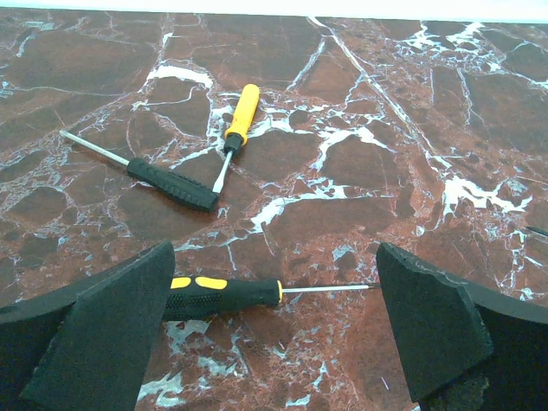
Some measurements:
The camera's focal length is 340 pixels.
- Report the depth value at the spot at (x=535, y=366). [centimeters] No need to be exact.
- 6 cm.
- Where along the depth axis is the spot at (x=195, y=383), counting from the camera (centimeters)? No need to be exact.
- 19 cm.
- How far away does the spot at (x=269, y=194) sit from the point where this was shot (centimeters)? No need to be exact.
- 27 cm.
